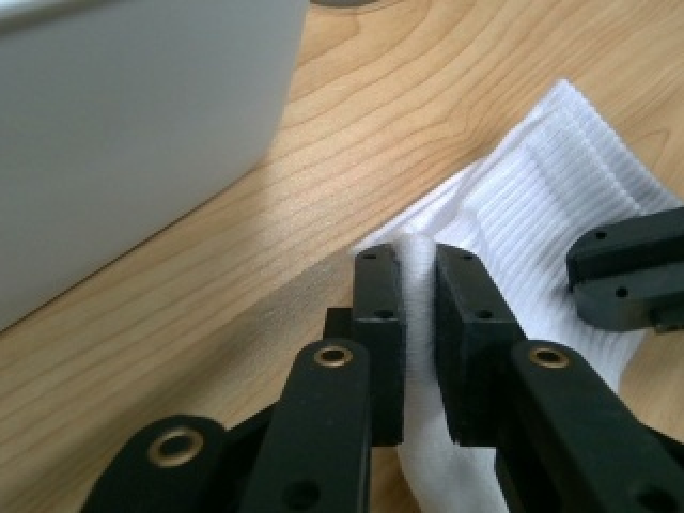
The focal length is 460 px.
**Question:** From where this photo was taken, how far away is pixel (417,360)? No need to be exact.
**Answer:** About 96 mm

**Question:** Along the viewing direction, how far away is pixel (107,439)? No need to be exact.
**Answer:** About 108 mm

**Question:** What's the depth to pixel (667,345)? No need to be exact.
**Answer:** About 160 mm

**Question:** what is distance of pixel (496,413) to the camera
No need to be exact.
**Answer:** About 75 mm

**Question:** Between pixel (482,411) and pixel (319,54), which is at greater depth?
**Answer:** Pixel (319,54)

**Question:** Quick sanity check: pixel (355,169) more than 100 mm out from the camera? Return a boolean.
**Answer:** True

**Question:** Distance of pixel (417,360) relative to pixel (667,345)? No need to be exact.
**Answer:** About 122 mm

